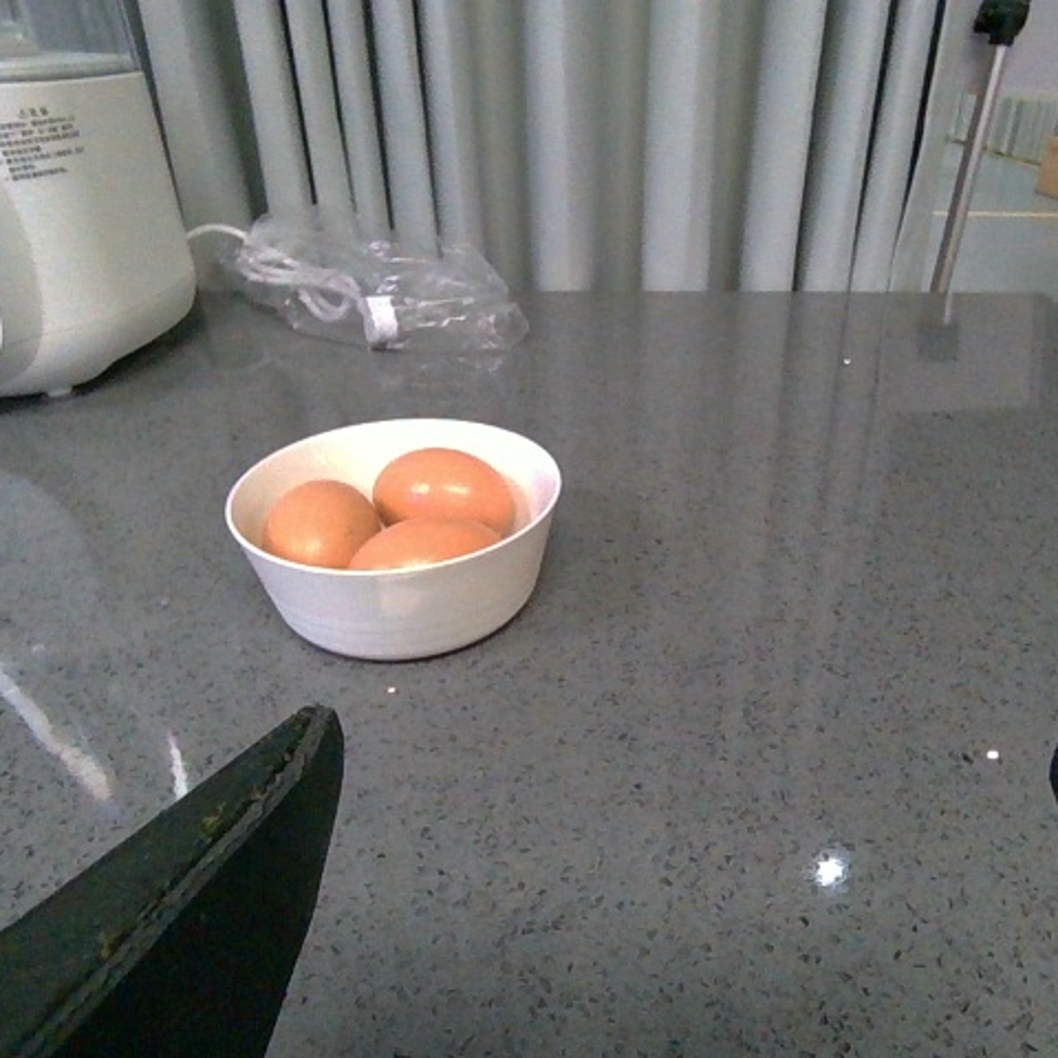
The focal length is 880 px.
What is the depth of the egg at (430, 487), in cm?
35.3
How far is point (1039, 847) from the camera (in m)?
0.243
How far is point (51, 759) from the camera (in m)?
0.270
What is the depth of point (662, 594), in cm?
35.1
